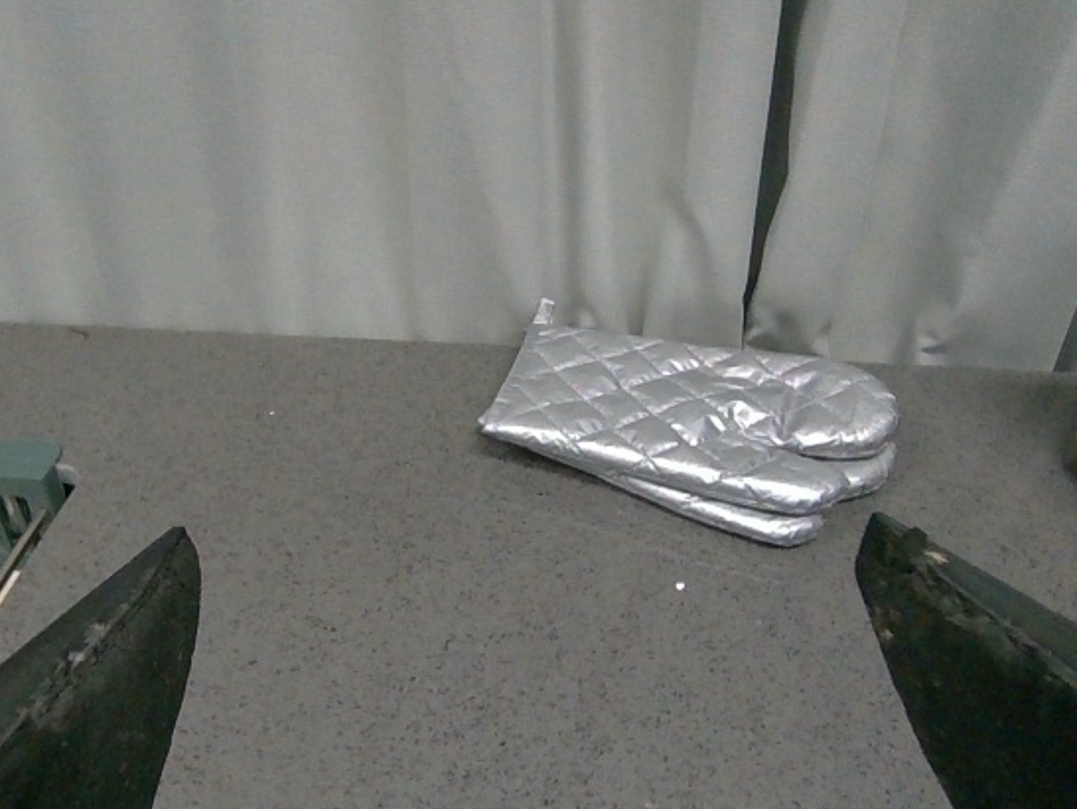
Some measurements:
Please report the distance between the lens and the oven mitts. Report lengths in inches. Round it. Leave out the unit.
20
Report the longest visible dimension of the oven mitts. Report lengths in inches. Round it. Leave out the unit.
10
